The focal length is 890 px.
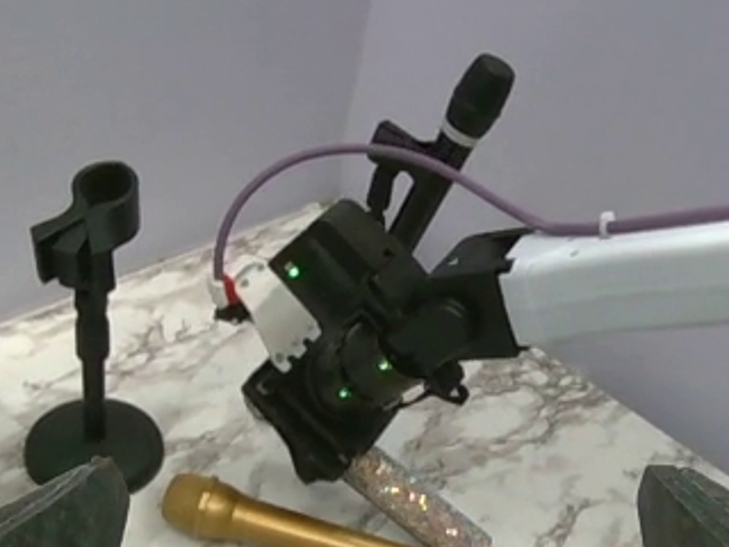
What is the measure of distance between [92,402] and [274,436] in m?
0.167

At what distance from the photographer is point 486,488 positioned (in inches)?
31.27

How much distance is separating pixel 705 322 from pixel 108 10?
1.904 ft

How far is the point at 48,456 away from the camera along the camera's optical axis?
0.723m

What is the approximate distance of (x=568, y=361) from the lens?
101.6 centimetres

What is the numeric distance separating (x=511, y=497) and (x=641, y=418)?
0.701 feet

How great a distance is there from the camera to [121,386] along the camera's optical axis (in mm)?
823

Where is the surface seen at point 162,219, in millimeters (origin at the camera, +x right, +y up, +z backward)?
(-213, 55, -978)

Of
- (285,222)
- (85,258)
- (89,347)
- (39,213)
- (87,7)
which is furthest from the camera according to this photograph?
(285,222)

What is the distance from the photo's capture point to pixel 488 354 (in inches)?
21.12

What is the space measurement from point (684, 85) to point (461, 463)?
412 millimetres

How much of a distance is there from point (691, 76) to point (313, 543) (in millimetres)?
545

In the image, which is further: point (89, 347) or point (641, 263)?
point (89, 347)

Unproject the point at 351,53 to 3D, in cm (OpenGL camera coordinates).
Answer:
(-1.3, 25.3, -107.7)

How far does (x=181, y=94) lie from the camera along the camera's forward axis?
0.914 m

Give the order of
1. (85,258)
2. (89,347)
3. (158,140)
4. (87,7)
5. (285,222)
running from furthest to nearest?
(285,222) → (158,140) → (87,7) → (89,347) → (85,258)

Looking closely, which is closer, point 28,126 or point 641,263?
point 641,263

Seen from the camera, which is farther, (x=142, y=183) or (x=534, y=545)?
(x=142, y=183)

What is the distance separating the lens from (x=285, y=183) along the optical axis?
3.627ft

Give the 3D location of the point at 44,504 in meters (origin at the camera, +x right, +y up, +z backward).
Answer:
(-0.043, -0.031, -0.121)

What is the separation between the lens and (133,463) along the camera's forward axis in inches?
28.77

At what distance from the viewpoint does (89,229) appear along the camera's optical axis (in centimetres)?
60.9

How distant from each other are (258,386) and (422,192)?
268 millimetres
